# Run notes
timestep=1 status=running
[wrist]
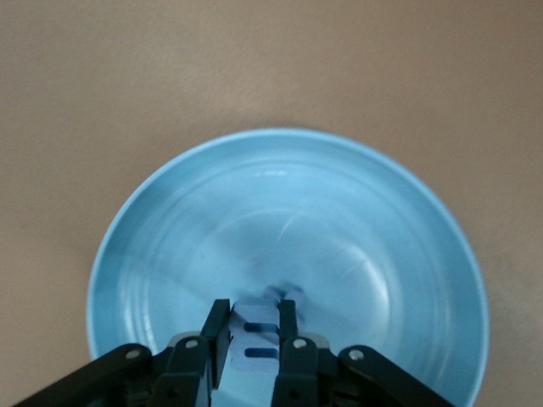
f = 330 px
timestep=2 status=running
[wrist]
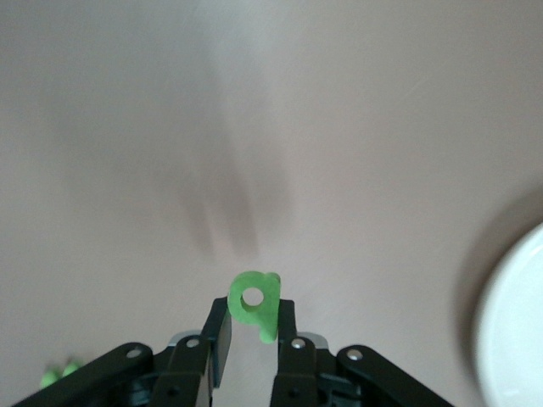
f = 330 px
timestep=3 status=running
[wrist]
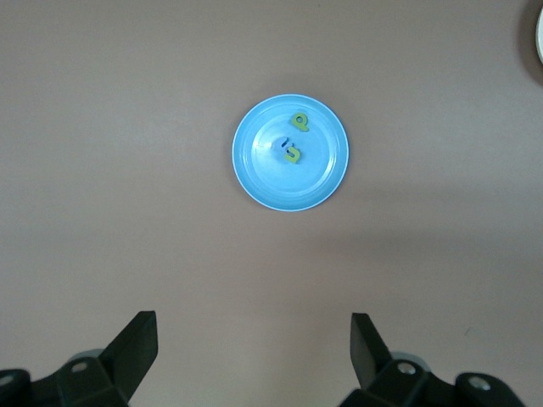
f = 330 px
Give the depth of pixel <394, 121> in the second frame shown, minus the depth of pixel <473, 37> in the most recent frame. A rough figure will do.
-33 cm
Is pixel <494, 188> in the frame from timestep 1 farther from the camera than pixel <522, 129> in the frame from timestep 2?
no
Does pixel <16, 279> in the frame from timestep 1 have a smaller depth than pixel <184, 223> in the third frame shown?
yes
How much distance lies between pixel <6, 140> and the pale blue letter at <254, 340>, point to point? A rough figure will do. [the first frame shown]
around 19 cm
